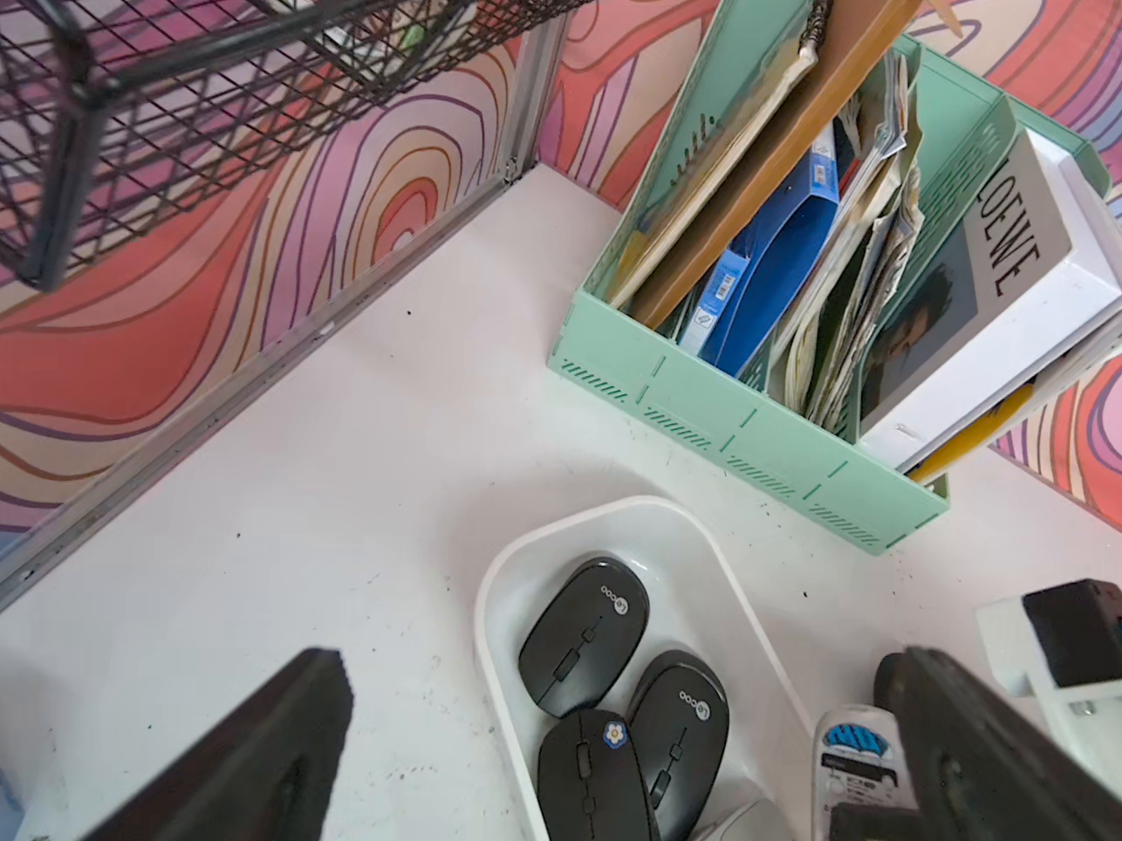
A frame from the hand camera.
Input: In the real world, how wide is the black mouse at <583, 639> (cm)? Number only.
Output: 6
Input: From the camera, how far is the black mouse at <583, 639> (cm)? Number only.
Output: 35
